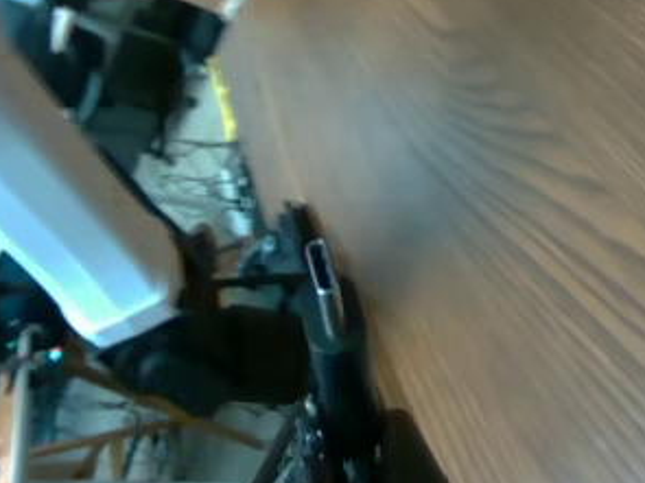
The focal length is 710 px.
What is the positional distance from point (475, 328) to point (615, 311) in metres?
0.096

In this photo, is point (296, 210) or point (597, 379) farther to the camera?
point (296, 210)

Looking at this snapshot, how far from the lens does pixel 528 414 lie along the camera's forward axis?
357mm

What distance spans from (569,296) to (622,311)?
0.033m

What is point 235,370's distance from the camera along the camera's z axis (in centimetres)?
43.9

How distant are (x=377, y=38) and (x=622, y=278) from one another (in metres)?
0.326

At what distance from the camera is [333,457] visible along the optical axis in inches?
3.14

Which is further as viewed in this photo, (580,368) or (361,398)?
(580,368)

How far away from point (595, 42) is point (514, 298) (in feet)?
0.472

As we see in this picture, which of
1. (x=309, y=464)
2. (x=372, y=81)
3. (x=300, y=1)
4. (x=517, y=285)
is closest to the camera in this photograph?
(x=309, y=464)

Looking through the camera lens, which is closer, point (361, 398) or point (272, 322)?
point (361, 398)

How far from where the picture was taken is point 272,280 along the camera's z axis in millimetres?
554

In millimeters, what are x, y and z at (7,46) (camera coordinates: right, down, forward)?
(-130, -81, 298)

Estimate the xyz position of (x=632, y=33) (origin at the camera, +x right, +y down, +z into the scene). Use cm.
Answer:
(15.7, -10.5, 34.1)

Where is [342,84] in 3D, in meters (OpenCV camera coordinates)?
(0.018, -0.137, 0.607)

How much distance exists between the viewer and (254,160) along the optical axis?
0.748m

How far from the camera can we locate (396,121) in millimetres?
519

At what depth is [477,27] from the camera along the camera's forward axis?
17.96 inches

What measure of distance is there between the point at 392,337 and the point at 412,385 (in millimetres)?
38

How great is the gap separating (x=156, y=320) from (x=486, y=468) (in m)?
0.193

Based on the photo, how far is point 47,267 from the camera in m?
0.364

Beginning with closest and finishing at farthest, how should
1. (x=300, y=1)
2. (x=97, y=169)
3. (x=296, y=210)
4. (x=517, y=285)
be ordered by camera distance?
(x=97, y=169), (x=517, y=285), (x=296, y=210), (x=300, y=1)

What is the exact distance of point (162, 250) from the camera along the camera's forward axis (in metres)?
0.391
